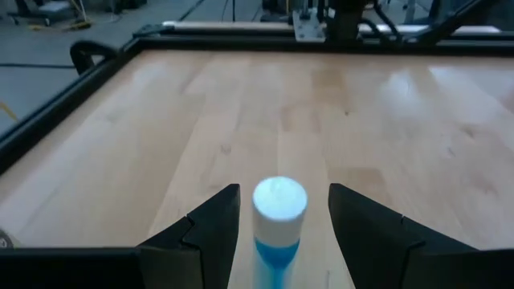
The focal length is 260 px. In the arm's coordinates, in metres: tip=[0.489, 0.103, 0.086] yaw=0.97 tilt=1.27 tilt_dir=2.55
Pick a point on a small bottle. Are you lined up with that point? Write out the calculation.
Small bottle: at (279, 199)
Where the gripper would land if it went straight down: (283, 192)
Offset right in the image ≈ -0.002 m
Offset up in the image ≈ -0.005 m
Image right, in the arm's axes = (cos(yaw), sin(yaw)) = (cos(0.97), sin(0.97)) = (0.565, 0.825)
Image up, in the arm's axes = (-sin(yaw), cos(yaw)) = (-0.825, 0.565)
Move = offset right × image right + offset up × image up = -0.002 × (0.565, 0.825) + (-0.005) × (-0.825, 0.565) = (0.003, -0.004) m
Target = tip + move = (0.489, 0.103) + (0.003, -0.004) = (0.492, 0.099) m
Length of the move = √(0.003² + (-0.004)²) = 0.005 m
Lined up (within 0.02 m)? 0.005 < 0.02, so yes
